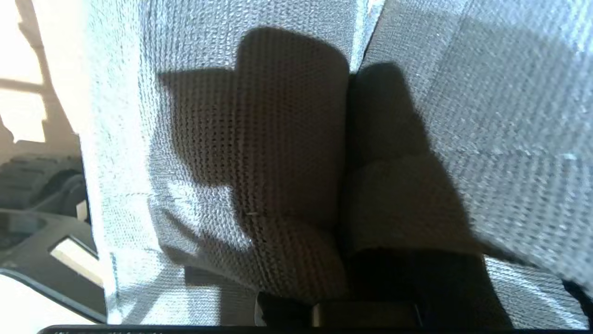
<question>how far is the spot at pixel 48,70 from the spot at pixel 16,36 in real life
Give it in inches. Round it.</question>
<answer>~2 inches</answer>
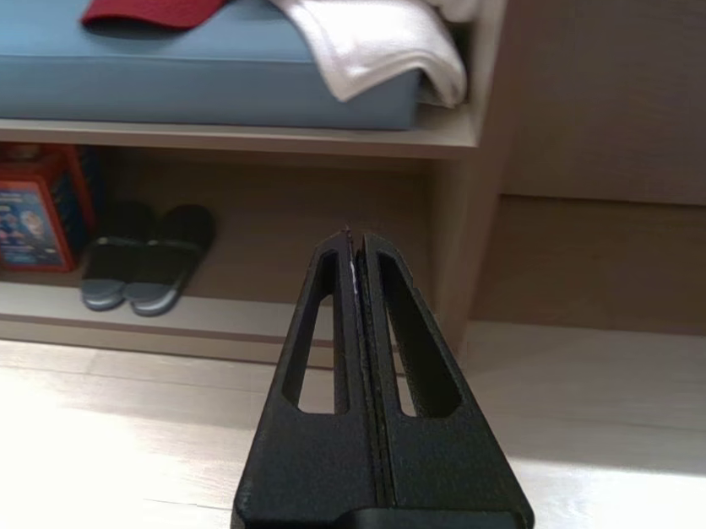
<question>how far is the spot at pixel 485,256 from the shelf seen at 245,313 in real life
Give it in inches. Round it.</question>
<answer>~20 inches</answer>
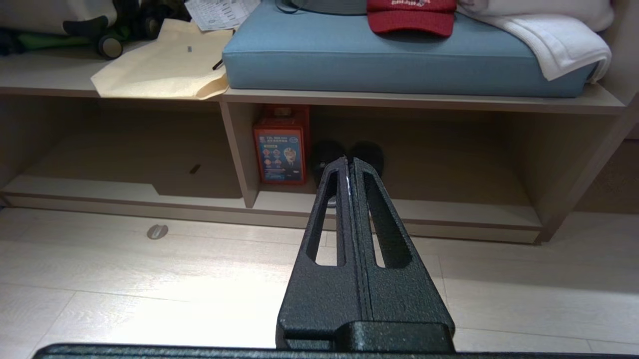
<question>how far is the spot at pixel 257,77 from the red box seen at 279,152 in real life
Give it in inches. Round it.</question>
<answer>~11 inches</answer>
